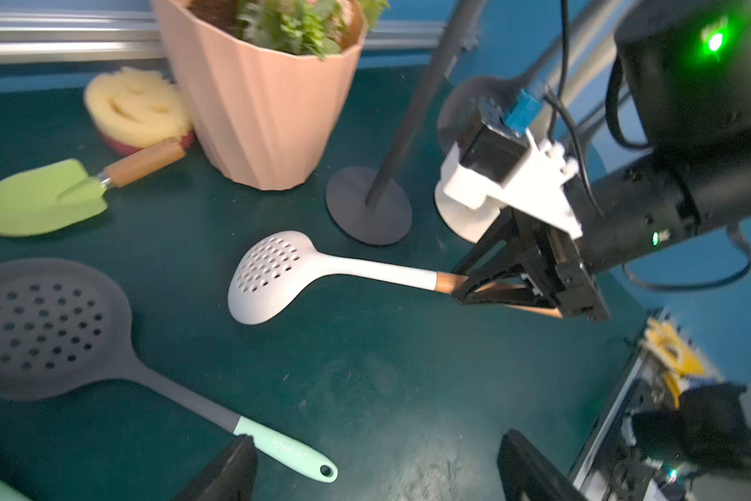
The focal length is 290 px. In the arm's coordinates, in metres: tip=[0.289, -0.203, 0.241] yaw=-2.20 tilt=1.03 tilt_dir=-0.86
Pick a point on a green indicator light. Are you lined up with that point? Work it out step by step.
Green indicator light: at (714, 40)
Spot straight below the gripper: (296, 447)
Gap right in the picture ~ 0.121 m
Gap up in the picture ~ 0.140 m
Picture right, in the arm's axes = (cos(yaw), sin(yaw)) = (cos(-2.20), sin(-2.20)) = (-0.589, -0.808)
Picture up, in the arm's axes = (-sin(yaw), cos(yaw)) = (0.808, -0.589)
Move = gap right * picture right + gap up * picture up = 0.121 * (-0.589, -0.808) + 0.140 * (0.808, -0.589) = (0.042, -0.180) m
Goal = tip + move = (0.289, -0.203) + (0.042, -0.180) = (0.331, -0.383) m
Distance to move = sqrt(0.042**2 + (-0.180)**2) = 0.185 m
Lined up (within 0.02 m)? 0.185 >= 0.02, so no
